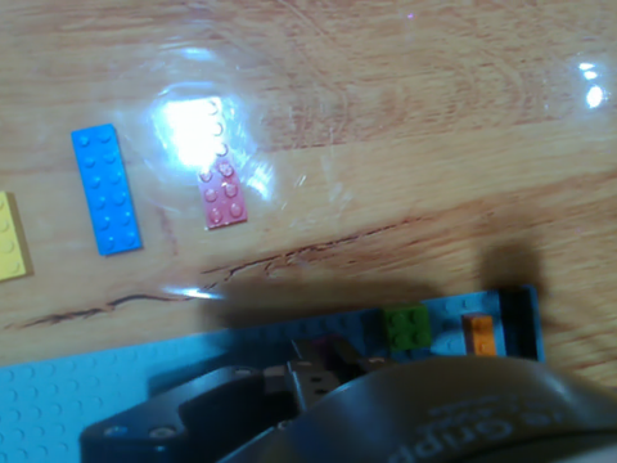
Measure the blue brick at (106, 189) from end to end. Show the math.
Physical size ≈ 4.8 cm
Endpoints: (91, 127), (121, 251)
Size in the image = √((121 - 91)² + (251 - 127)²) = 128 px
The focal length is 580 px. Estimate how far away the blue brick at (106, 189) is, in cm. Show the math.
Depth = focal length · physical size / size in the image = 580 · 4.8 / 128 = 21.8 cm
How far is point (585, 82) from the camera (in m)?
0.23
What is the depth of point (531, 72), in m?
0.23
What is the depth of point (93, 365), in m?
0.23
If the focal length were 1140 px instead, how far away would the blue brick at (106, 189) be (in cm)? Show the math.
Depth = focal length · physical size / size in the image = 1140 · 4.8 / 128 = 42.8 cm
